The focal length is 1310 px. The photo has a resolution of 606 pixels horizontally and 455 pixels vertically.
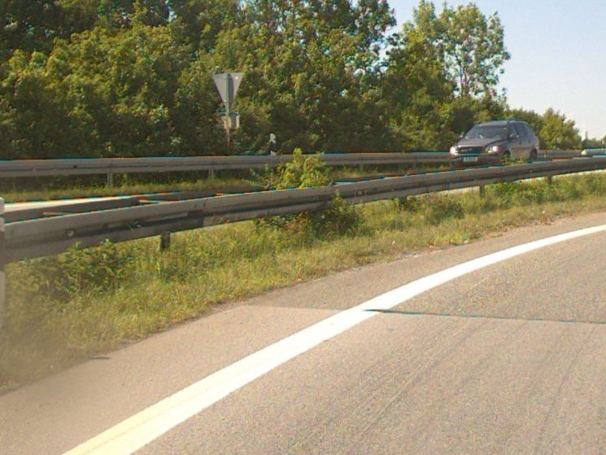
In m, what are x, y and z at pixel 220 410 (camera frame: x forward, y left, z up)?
(7.33, 0.44, -0.94)

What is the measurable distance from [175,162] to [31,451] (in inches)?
1040

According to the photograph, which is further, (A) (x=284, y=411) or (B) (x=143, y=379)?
(B) (x=143, y=379)

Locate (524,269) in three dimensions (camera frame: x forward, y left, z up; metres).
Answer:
(14.49, -2.45, -0.46)

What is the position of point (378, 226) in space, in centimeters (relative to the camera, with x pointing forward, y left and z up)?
(1885, -107, 0)

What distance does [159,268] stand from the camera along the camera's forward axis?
43.3 ft

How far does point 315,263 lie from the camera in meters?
14.1

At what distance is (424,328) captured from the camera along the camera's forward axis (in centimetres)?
1014

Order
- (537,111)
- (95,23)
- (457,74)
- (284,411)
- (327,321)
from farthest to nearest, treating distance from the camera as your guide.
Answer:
(537,111) → (457,74) → (95,23) → (327,321) → (284,411)

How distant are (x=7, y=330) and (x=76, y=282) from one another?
1.91 meters

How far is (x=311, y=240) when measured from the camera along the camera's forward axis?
53.2ft

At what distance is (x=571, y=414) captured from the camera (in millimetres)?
7118

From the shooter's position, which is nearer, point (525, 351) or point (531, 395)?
point (531, 395)

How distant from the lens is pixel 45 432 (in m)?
6.79

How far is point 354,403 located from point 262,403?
509mm

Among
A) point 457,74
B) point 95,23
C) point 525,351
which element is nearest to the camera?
point 525,351

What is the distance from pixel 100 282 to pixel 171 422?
15.3 feet

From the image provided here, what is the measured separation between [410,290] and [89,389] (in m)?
5.13

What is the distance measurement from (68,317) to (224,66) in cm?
3133

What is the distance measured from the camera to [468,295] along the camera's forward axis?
1223 centimetres

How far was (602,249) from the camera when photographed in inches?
666

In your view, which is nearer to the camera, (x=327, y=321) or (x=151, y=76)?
(x=327, y=321)

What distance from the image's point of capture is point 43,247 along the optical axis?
11.3 meters
